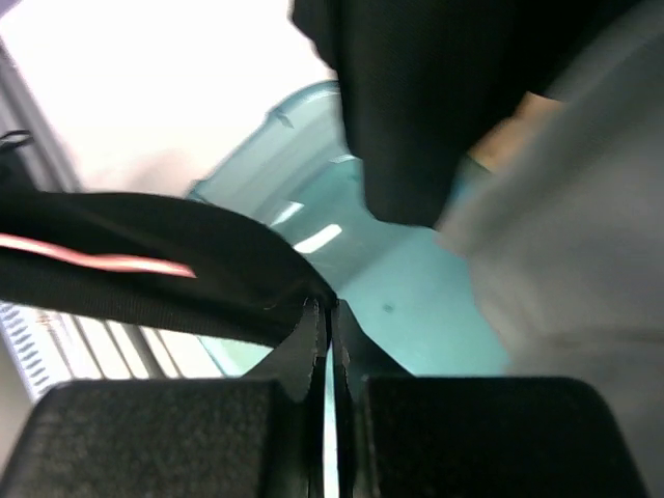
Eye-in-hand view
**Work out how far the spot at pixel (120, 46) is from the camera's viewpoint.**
49.5 centimetres.

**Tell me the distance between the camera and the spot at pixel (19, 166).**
49.0 centimetres.

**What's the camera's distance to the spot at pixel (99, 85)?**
49.3 centimetres.

